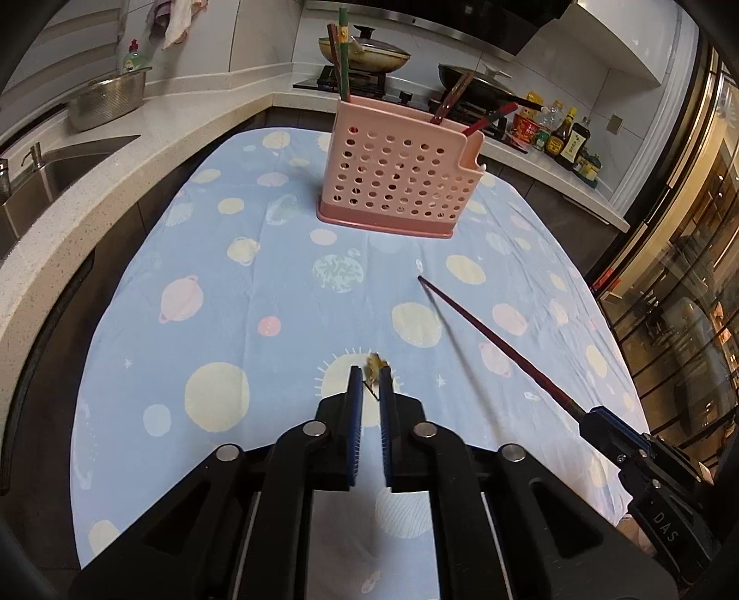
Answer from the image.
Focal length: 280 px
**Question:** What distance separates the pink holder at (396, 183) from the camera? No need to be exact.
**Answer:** Roughly 295 millimeters

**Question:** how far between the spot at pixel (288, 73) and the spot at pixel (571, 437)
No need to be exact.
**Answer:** Roughly 1374 millimeters

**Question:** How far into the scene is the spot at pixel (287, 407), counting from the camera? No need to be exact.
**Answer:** Roughly 184 millimeters

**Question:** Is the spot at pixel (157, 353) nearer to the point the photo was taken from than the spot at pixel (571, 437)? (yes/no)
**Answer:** Yes

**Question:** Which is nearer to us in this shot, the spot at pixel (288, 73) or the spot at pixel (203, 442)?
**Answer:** The spot at pixel (203, 442)

